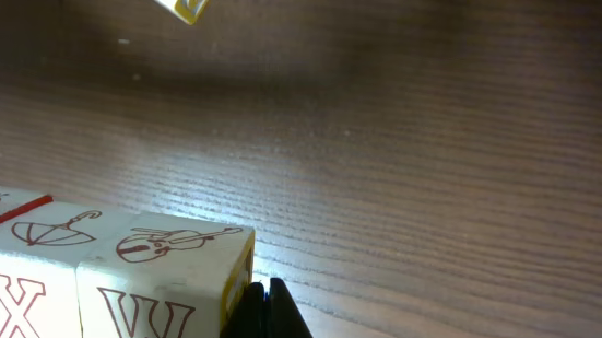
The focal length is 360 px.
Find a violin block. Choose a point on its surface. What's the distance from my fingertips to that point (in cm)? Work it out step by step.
Where the fingertips would meet: pixel (252, 312), depth ≈ 9.5 cm
Violin block: pixel (163, 281), depth ≈ 7.7 cm
Forward = object depth - fingertip depth = 7.7 - 9.5 = -1.8 cm
Right of the fingertips ≈ -1.9 cm
Down from the fingertips ≈ -1.3 cm
Distance = √(forward² + right² + down²) = √((-1.8)² + (-1.9)² + (-1.3)²) = 2.9 cm
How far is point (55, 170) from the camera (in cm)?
19.0
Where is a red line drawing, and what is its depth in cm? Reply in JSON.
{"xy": [34, 233], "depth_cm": 9.3}
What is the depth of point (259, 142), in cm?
17.5
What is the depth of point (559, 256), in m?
0.168
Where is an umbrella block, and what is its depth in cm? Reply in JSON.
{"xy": [20, 259], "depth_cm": 8.2}
